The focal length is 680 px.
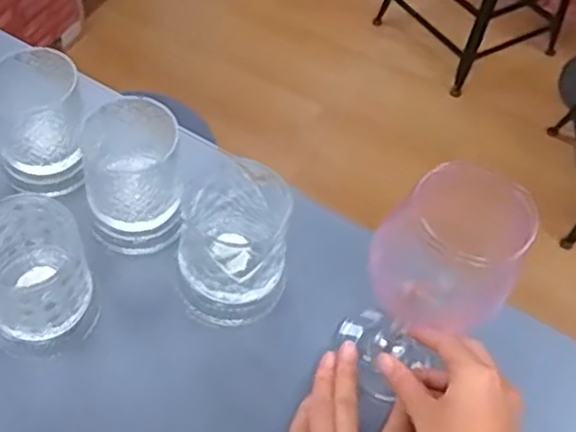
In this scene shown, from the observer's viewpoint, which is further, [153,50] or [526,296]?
[153,50]

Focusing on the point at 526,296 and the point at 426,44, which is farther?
the point at 426,44

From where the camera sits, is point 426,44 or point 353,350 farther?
point 426,44

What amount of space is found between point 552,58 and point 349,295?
1916mm

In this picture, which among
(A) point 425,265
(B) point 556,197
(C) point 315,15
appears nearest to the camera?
(A) point 425,265

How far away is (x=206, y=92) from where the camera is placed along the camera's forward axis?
2011 millimetres

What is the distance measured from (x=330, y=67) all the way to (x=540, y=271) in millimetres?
802

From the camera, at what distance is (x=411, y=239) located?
0.392 metres

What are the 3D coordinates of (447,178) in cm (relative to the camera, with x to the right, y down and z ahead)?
(8.1, -2.1, 38.0)

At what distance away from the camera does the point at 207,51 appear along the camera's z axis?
6.729 ft

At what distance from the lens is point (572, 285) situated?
6.420 ft

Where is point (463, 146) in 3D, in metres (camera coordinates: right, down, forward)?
(0.488, -0.206, 2.080)

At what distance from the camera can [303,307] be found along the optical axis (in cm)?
53.9

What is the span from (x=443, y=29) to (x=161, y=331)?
1951 mm

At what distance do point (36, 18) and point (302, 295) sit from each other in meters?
1.687

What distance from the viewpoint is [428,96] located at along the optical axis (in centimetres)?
216.2

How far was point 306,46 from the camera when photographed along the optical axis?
7.003 ft

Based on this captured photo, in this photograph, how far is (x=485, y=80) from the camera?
218.6 centimetres

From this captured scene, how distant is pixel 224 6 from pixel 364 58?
467 millimetres

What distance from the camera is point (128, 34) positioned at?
2.061 meters

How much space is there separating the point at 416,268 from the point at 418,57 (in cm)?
192.6

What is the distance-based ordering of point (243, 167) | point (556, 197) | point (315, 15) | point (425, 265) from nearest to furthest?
point (425, 265) < point (243, 167) < point (556, 197) < point (315, 15)

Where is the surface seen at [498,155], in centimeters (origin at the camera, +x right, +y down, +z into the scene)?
(57.9, -17.8, 207.8)
